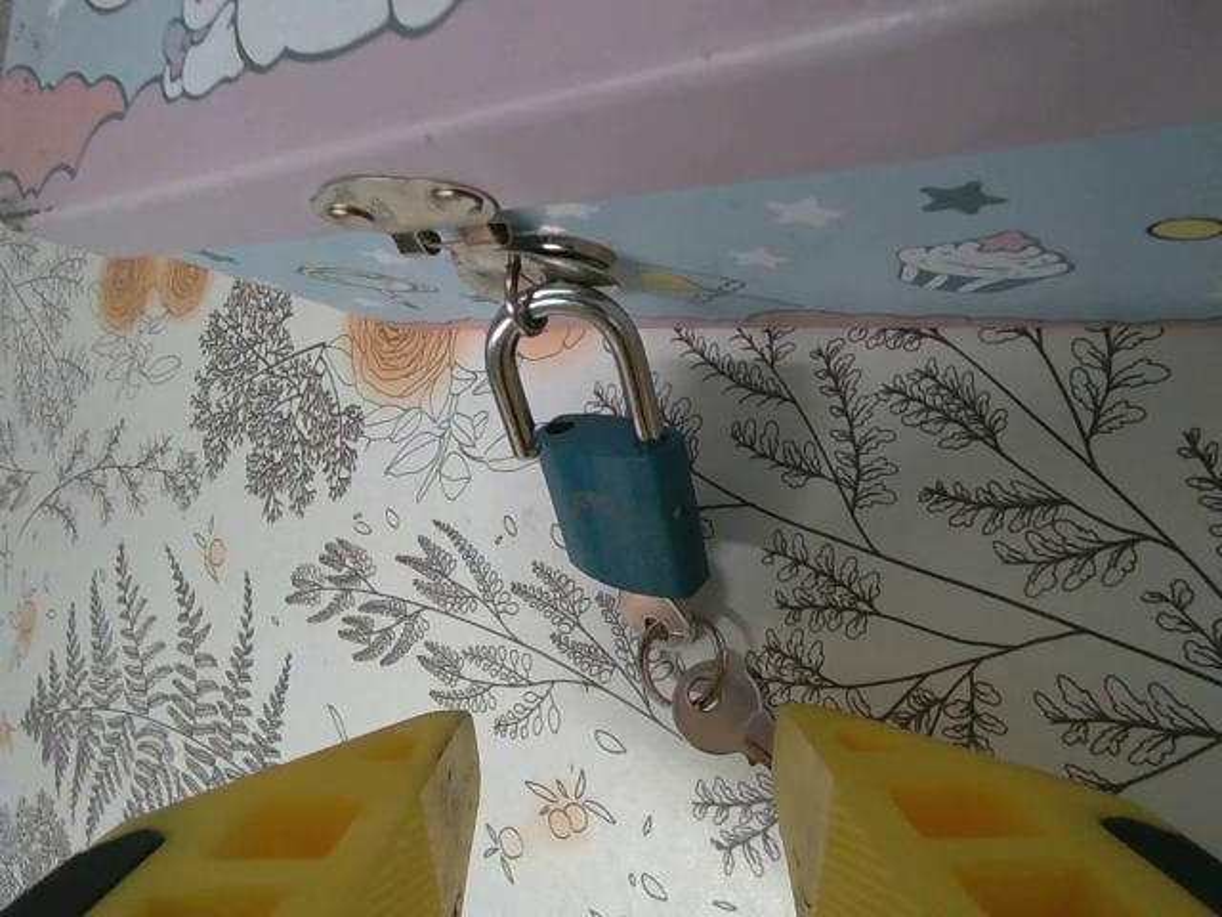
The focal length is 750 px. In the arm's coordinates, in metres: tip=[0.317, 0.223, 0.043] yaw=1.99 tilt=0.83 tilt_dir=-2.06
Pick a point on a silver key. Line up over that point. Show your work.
Silver key: pixel (732, 725)
Going straight down, the gripper lands at: (729, 710)
Gap right in the image ≈ 0.001 m
Gap up in the image ≈ -0.003 m
Image right, in the arm's axes = (cos(yaw), sin(yaw)) = (cos(1.99), sin(1.99)) = (-0.407, 0.913)
Image up, in the arm's axes = (-sin(yaw), cos(yaw)) = (-0.913, -0.407)
Move = gap right × image right + gap up × image up = 0.001 × (-0.407, 0.913) + (-0.003) × (-0.913, -0.407) = (0.002, 0.002) m
Goal = tip + move = (0.317, 0.223) + (0.002, 0.002) = (0.319, 0.225) m
Length of the move = √(0.002² + 0.002²) = 0.003 m
Lined up to begin with (within 0.02 m)? 0.003 < 0.02, so yes
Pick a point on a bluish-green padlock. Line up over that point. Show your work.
Bluish-green padlock: pixel (621, 491)
Going straight down, the gripper lands at: (729, 710)
Gap right in the image ≈ -0.002 m
Gap up in the image ≈ 0.032 m
Image right, in the arm's axes = (cos(yaw), sin(yaw)) = (cos(1.99), sin(1.99)) = (-0.407, 0.913)
Image up, in the arm's axes = (-sin(yaw), cos(yaw)) = (-0.913, -0.407)
Move = gap right × image right + gap up × image up = -0.002 × (-0.407, 0.913) + 0.032 × (-0.913, -0.407) = (-0.028, -0.015) m
Goal = tip + move = (0.317, 0.223) + (-0.028, -0.015) = (0.289, 0.208) m
Length of the move = √((-0.028)² + (-0.015)²) = 0.032 m
Lined up to begin with (within 0.02 m)? 0.032 ≥ 0.02, so no
